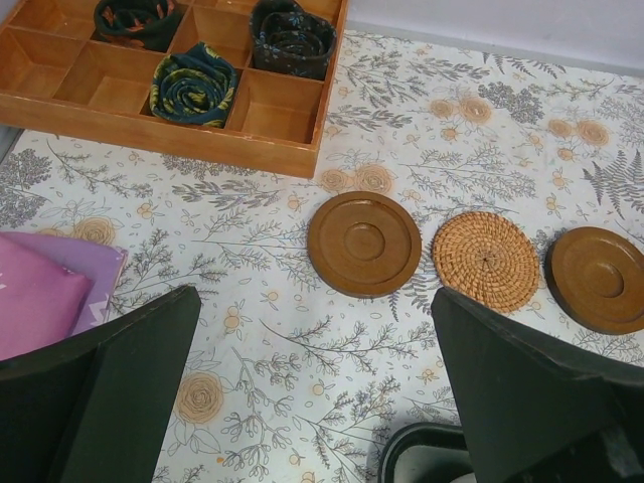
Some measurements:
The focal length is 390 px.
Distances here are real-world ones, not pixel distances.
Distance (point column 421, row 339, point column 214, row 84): 12.6 inches
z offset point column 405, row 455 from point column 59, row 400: 9.1 inches
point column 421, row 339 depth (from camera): 13.7 inches
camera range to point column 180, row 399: 12.2 inches
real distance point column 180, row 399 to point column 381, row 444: 6.5 inches
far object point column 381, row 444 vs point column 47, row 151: point column 47, row 151
